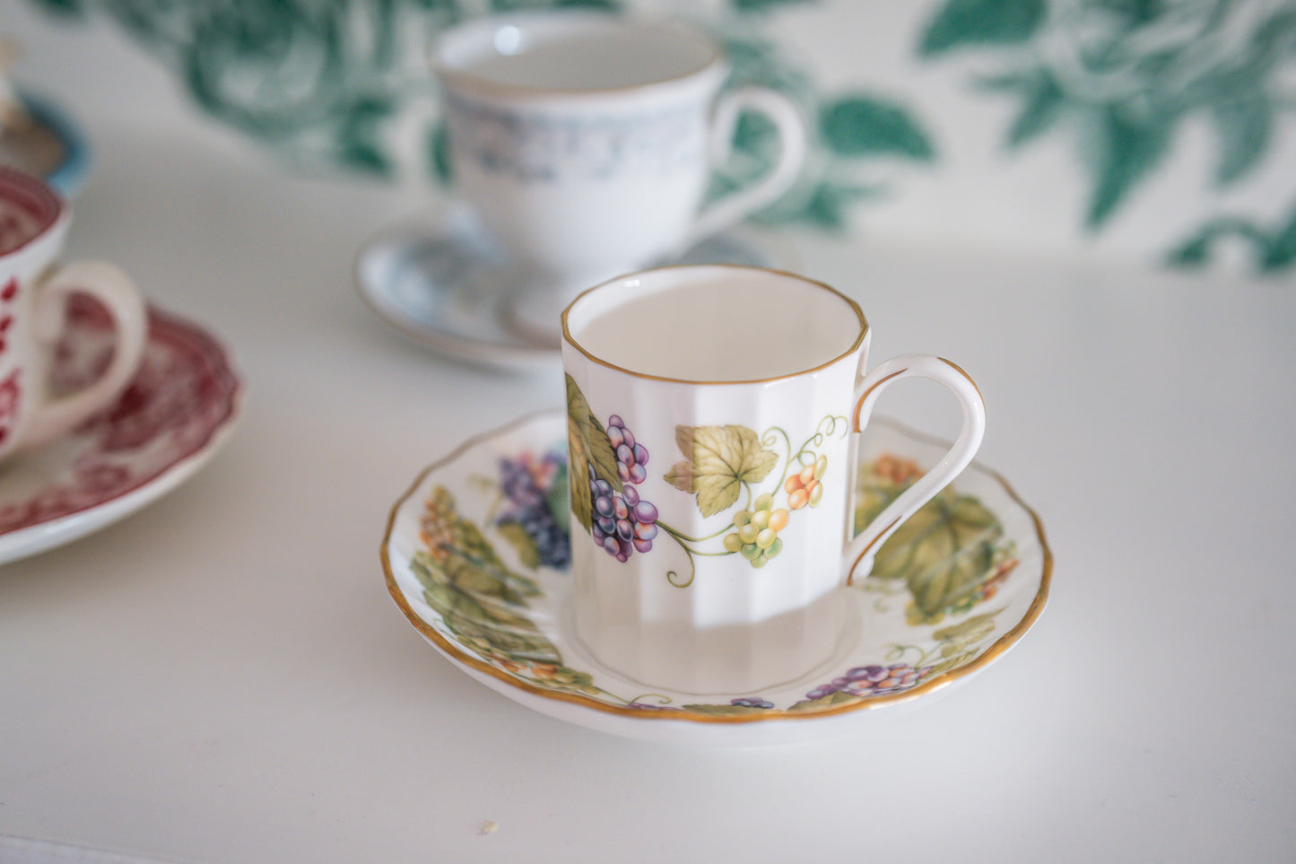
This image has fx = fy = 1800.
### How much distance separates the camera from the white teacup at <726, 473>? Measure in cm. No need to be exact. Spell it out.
thirty-two centimetres

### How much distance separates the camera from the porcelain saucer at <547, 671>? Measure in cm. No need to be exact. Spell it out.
thirty-three centimetres

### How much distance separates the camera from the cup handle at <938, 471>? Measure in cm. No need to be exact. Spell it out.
thirty-three centimetres

